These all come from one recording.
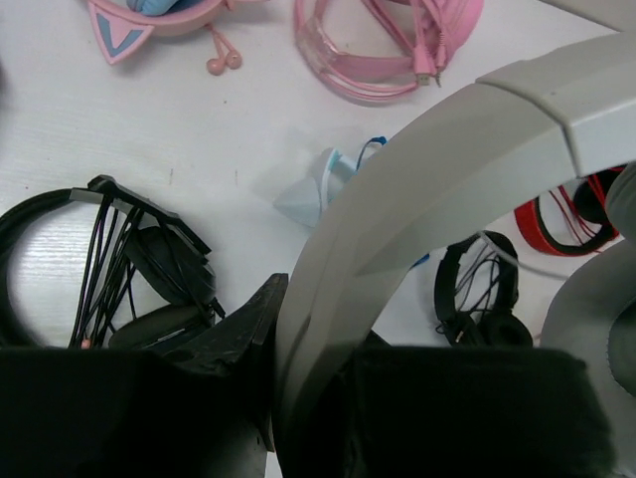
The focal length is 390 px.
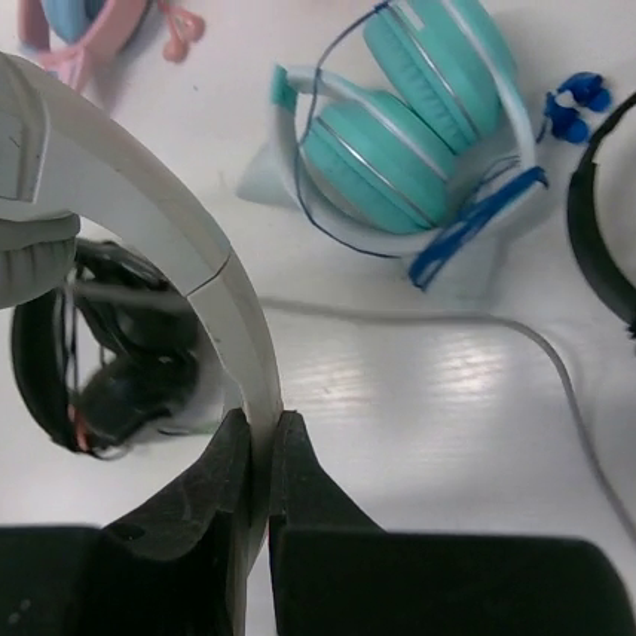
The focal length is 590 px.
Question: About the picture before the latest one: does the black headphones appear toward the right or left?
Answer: right

